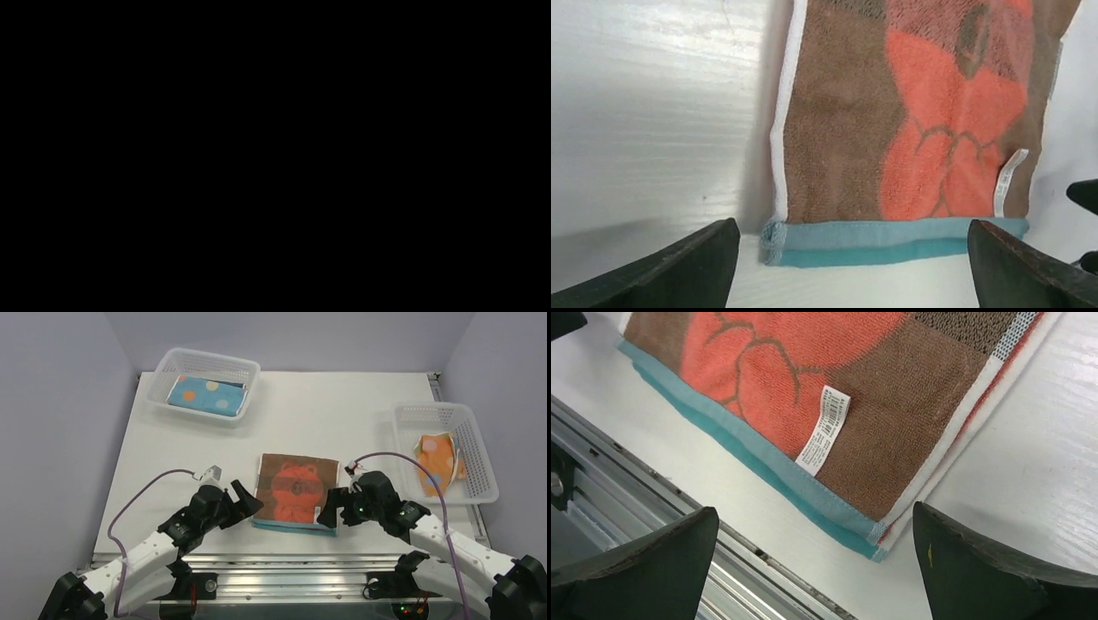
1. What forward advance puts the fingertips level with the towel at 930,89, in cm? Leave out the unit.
11.7
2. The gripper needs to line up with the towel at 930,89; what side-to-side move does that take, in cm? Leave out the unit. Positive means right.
+4.2
